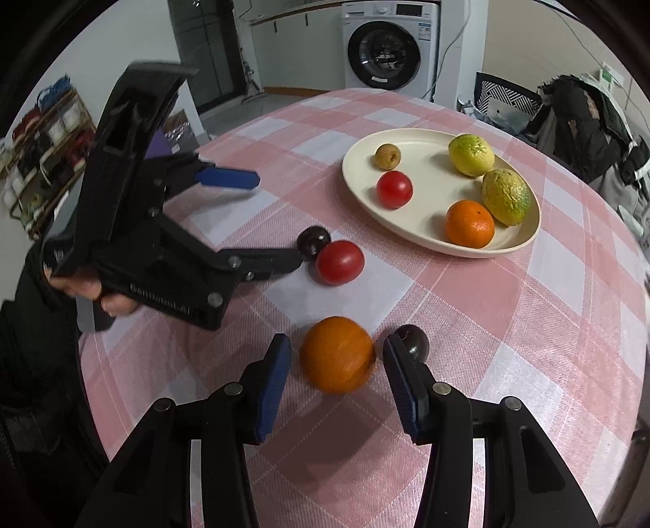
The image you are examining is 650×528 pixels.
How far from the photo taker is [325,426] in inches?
4.82

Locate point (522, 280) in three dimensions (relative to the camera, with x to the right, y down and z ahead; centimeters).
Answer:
(15.1, 0.0, 16.2)

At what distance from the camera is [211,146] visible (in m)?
0.330

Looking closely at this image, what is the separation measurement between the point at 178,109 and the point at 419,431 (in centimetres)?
179.6

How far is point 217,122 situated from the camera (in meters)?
1.659

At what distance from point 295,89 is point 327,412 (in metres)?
2.383

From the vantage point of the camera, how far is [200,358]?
5.80 inches

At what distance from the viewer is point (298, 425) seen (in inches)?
4.86

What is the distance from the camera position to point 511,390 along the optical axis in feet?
0.393

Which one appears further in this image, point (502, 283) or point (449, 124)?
point (449, 124)

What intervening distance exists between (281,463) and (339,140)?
342 mm

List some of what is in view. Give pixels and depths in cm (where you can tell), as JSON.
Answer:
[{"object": "dark plum", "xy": [414, 345]}, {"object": "plate", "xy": [524, 235]}, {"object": "orange", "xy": [338, 354], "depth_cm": 11.0}]

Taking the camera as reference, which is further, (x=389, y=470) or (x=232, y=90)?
(x=232, y=90)

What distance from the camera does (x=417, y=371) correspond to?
88 mm

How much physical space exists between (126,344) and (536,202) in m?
0.396

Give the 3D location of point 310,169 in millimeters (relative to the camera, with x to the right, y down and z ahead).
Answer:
(-28, -122, 253)

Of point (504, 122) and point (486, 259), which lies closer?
point (486, 259)

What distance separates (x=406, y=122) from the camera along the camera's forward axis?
1.066ft
